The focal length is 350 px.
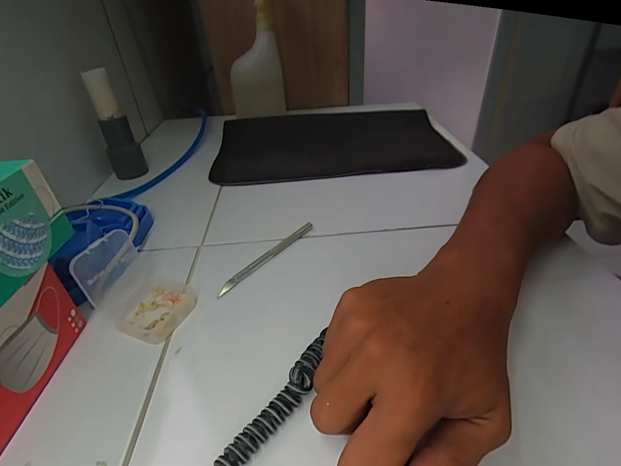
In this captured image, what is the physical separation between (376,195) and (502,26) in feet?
5.914

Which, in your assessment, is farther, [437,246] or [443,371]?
[437,246]

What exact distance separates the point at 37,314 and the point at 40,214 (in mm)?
77

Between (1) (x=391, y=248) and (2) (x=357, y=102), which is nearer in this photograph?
(1) (x=391, y=248)

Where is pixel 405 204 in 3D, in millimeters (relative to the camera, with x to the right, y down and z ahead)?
(158, -47, 576)

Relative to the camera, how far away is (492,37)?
1743 mm

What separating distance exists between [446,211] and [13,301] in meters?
0.575

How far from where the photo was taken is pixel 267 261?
0.360m

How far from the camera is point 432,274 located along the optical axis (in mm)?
236

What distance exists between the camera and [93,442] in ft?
0.878

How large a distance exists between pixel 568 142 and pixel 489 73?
184.6 centimetres

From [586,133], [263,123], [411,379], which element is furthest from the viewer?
[263,123]

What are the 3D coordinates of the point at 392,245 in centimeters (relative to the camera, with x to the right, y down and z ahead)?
(9.2, 1.4, 38.4)

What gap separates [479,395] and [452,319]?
4.1 centimetres

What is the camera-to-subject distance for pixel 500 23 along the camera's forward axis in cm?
174.0

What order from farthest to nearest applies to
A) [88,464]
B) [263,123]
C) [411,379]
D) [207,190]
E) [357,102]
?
[357,102], [263,123], [207,190], [88,464], [411,379]

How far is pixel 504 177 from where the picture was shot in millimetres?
341

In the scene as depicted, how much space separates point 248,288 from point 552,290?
28.0cm

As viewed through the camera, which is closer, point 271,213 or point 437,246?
point 437,246

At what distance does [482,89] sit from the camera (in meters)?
1.813

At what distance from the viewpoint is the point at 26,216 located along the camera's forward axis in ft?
0.727

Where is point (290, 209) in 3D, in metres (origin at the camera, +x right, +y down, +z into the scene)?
(-0.032, -0.038, 0.565)

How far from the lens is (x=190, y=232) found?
51.4 cm
